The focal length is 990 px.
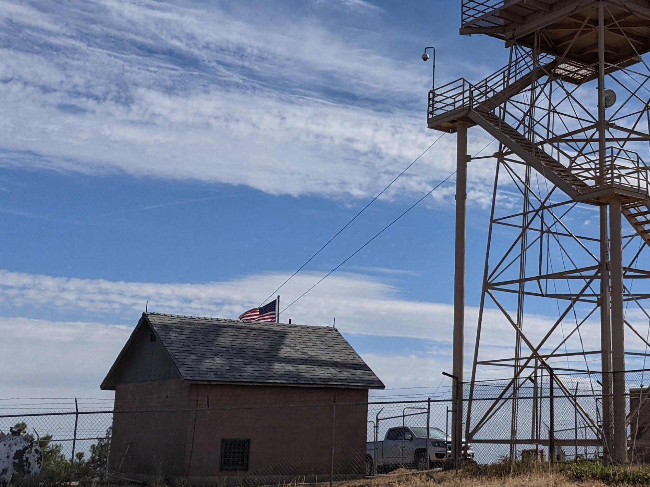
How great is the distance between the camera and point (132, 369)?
116 ft

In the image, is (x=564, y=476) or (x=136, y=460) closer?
(x=564, y=476)

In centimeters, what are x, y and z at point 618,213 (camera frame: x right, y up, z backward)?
(836, 83, -2740)

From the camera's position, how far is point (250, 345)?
3327 cm

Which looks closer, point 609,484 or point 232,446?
point 609,484

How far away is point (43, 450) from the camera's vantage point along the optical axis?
3256 centimetres

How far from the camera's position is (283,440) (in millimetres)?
30703

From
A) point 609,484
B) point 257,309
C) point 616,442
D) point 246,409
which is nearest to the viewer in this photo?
point 609,484

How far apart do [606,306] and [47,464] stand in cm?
1799

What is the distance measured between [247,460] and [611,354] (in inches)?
439

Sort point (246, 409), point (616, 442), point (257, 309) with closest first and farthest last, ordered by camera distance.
point (616, 442), point (246, 409), point (257, 309)

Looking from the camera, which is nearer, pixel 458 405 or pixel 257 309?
pixel 458 405

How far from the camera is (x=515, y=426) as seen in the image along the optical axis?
93.3ft

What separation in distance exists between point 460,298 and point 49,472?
13111mm

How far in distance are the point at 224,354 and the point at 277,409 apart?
8.55ft

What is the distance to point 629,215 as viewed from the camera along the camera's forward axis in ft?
92.7

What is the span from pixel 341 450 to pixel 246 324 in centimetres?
612

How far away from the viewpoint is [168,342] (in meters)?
31.7

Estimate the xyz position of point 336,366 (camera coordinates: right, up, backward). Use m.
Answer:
(0.46, -4.11, -33.59)

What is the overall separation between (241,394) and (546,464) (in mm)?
10066

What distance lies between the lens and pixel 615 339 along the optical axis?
87.2 ft

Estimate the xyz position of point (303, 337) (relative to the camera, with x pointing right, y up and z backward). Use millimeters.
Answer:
(-699, -3272, -35344)

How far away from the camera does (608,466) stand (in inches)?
938
